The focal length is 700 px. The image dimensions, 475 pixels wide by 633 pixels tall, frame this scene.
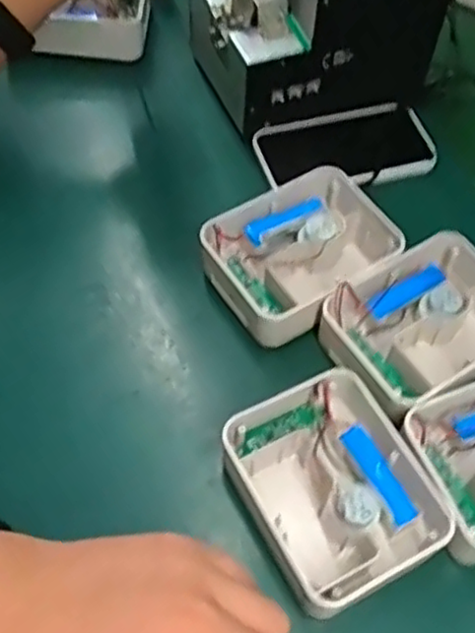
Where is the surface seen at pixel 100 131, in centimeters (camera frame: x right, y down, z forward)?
(-11.9, -16.1, 62.0)

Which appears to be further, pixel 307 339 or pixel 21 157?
pixel 21 157

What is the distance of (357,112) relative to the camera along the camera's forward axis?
0.612 metres

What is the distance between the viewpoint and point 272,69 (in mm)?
562

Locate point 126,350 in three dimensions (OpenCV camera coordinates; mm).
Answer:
(-79, 25, 500)

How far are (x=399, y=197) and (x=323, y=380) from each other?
0.209 metres

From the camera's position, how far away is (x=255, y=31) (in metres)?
0.563

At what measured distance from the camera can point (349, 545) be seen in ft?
1.364

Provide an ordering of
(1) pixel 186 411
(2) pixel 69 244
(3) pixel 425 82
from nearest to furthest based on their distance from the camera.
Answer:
(1) pixel 186 411 < (2) pixel 69 244 < (3) pixel 425 82

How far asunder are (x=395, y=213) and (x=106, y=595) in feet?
1.310

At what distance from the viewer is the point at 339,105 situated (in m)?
0.605

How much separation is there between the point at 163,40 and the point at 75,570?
0.534 meters

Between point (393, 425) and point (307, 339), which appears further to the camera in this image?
point (307, 339)

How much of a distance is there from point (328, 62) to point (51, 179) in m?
0.245

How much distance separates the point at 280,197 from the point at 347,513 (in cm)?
24.7

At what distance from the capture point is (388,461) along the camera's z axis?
42.5 centimetres

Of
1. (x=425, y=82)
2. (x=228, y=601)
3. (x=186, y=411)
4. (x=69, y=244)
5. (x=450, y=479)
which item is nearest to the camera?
(x=228, y=601)

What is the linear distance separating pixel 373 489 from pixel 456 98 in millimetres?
392

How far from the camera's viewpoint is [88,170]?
1.984ft

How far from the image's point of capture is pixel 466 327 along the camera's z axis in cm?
50.6

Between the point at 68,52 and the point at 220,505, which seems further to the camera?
the point at 68,52

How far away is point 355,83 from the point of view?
0.593 metres

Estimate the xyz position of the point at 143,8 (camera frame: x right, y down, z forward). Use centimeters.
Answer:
(-8.5, -28.1, 65.4)
